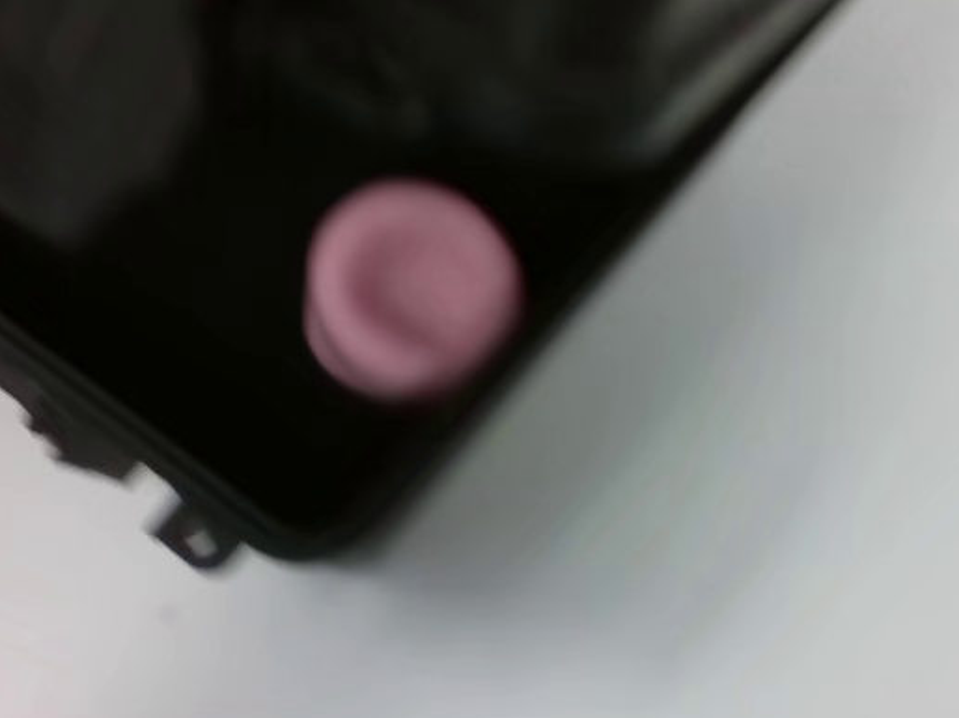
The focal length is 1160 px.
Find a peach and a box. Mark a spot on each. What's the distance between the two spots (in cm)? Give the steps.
Peach: at (409, 291), depth ≈ 31.2 cm
Box: at (116, 193), depth ≈ 34.2 cm
Offset across the image ≈ 9.2 cm
Depth offset = 34.2 − 31.2 = 3.0 cm
Straight-line distance = √(offset across the image² + depth offset²) = √(9.2² + 3.0²) = 9.7 cm
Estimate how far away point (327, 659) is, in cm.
32.8
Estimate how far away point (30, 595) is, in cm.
33.5
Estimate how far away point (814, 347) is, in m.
0.34
